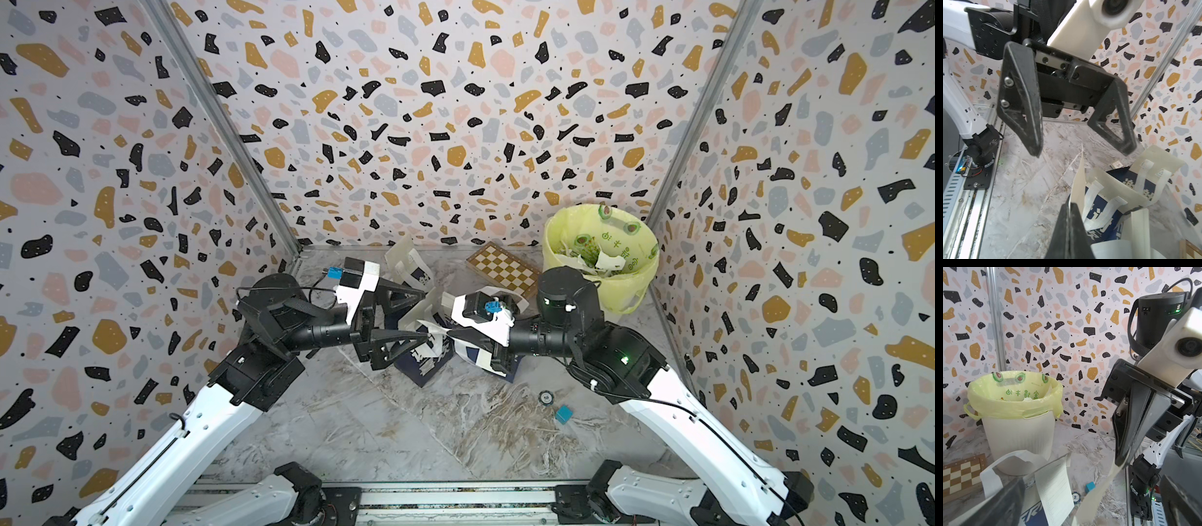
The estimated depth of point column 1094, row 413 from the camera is 80.3 centimeters.
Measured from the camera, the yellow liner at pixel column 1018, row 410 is 42.1 centimeters away.
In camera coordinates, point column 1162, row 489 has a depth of 7.6 centimeters.
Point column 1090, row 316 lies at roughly 65.4 centimeters from the camera.
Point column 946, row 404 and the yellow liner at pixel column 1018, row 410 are 40.6 centimeters apart.
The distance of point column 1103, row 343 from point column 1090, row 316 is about 12.1 centimeters.
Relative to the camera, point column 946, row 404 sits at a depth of 64.3 centimeters.
